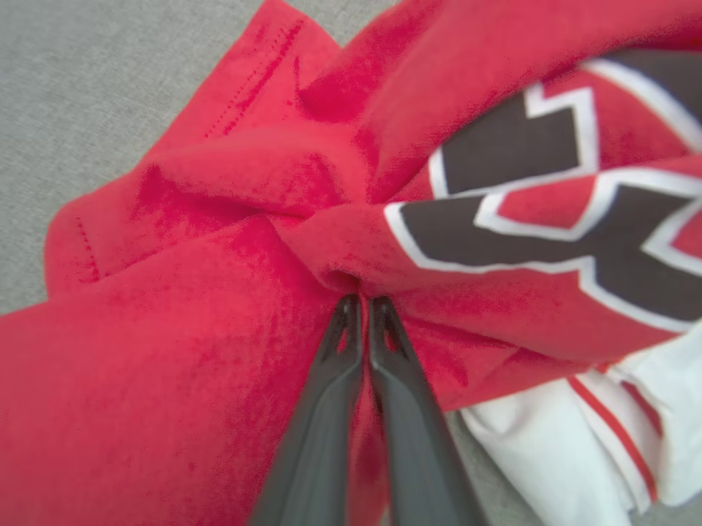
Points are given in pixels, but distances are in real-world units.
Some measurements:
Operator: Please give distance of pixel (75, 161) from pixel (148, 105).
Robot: 3.4 cm
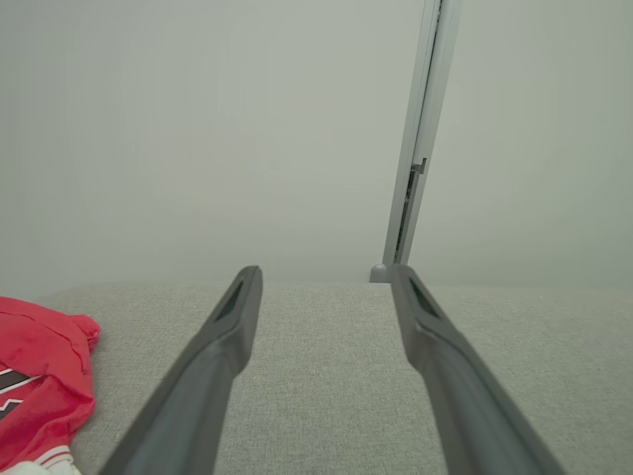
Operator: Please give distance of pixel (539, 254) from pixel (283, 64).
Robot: 76.3 cm
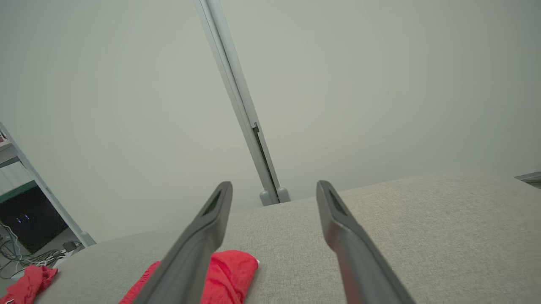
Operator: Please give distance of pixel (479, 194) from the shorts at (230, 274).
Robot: 38.1 cm
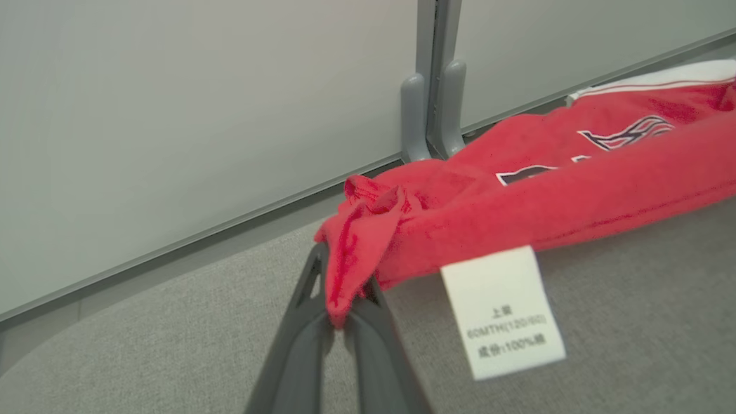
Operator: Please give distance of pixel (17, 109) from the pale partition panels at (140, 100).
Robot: 12.5 cm
